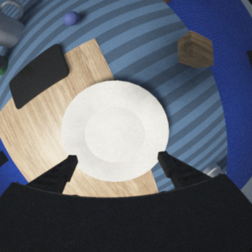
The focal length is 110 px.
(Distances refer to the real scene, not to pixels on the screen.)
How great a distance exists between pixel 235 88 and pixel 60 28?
194.2 centimetres

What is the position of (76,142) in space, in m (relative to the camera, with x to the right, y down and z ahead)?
(-0.089, 0.030, 0.190)

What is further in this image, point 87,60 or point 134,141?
point 134,141

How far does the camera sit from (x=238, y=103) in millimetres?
1082

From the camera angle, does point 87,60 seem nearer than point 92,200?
No

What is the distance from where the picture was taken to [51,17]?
0.119 metres

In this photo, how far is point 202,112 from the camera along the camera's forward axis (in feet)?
0.682

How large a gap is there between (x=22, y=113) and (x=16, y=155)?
132mm

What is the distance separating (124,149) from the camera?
20.9cm

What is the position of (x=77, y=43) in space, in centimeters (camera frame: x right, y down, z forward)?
(-8.2, -14.6, 15.0)

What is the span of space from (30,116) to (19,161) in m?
0.157

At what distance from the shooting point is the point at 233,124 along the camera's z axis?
3.824 ft

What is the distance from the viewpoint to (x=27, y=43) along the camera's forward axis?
5.06 inches

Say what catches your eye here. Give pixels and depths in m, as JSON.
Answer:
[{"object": "block", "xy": [195, 50], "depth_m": 0.126}, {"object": "plate", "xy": [115, 131], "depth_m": 0.197}, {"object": "phone", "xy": [39, 75], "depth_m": 0.149}, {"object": "ball", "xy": [71, 18], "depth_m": 0.111}]

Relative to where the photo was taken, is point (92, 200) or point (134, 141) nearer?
point (92, 200)

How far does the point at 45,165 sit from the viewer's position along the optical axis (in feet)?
0.693

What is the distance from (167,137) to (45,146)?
0.246m

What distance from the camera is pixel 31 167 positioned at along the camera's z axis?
0.692 feet
